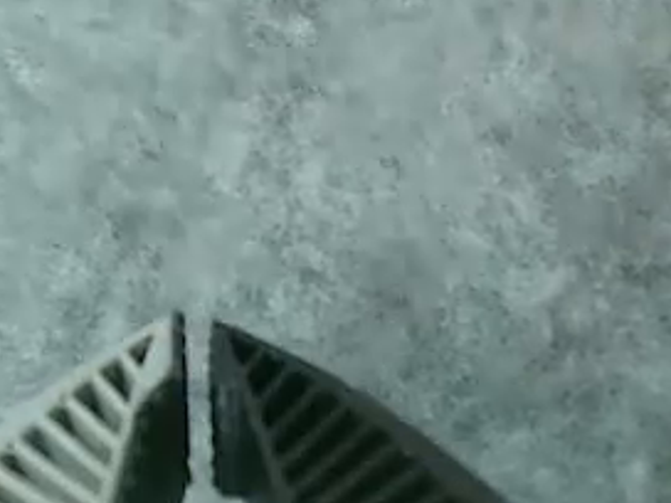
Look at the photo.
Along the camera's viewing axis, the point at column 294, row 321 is 0.171 metres out.
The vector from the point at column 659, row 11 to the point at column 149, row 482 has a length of 0.120 metres.
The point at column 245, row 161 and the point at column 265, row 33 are 0.023 metres apart.
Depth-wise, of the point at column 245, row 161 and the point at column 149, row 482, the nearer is the point at column 149, row 482.
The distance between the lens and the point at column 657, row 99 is 0.181 metres.
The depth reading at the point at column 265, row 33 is 0.184 metres.
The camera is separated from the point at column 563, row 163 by 0.178 metres.
